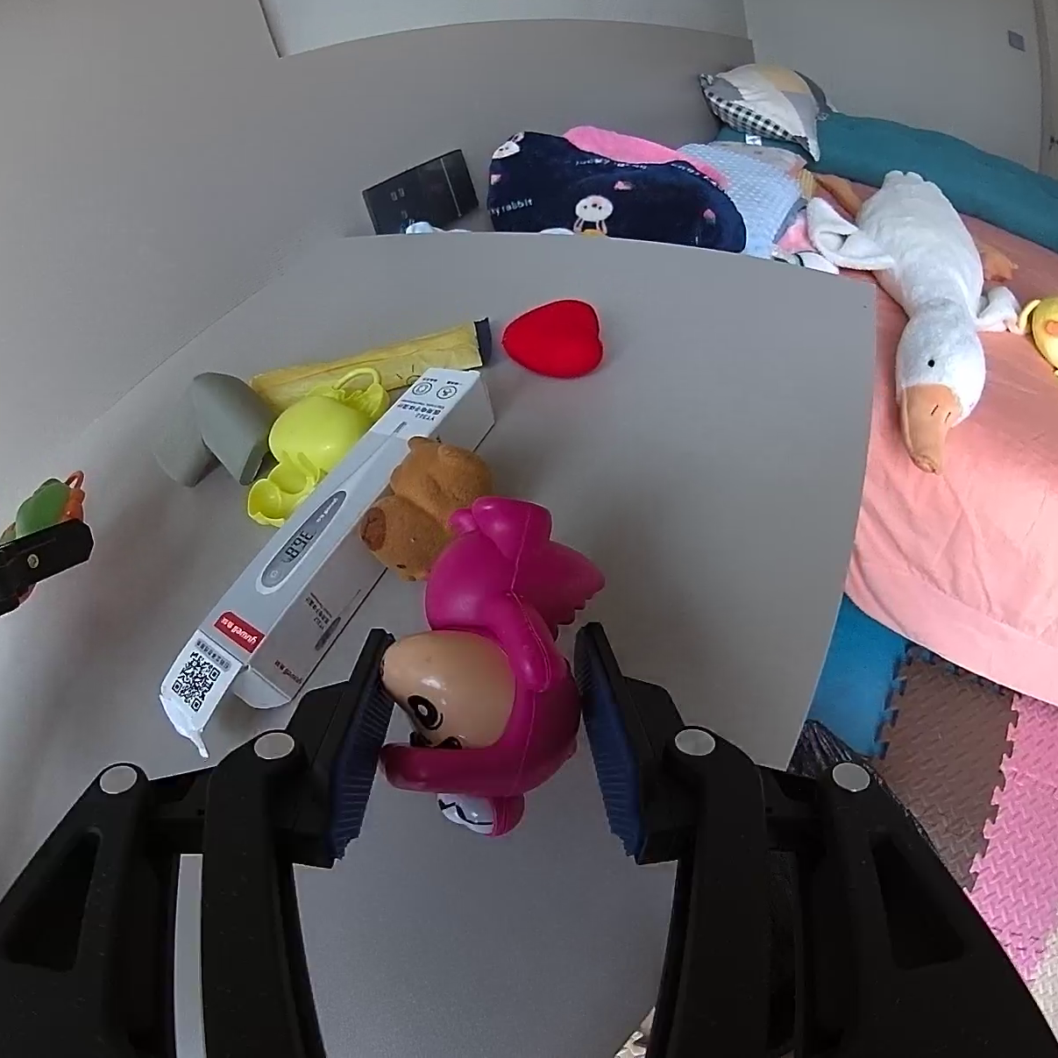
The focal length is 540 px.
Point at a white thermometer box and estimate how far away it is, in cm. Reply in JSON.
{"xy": [267, 632], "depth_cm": 14.6}
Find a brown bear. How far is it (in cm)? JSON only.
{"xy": [438, 478], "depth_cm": 16.3}
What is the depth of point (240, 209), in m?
0.404
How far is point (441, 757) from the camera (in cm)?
8.8
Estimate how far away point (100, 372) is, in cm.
35.5
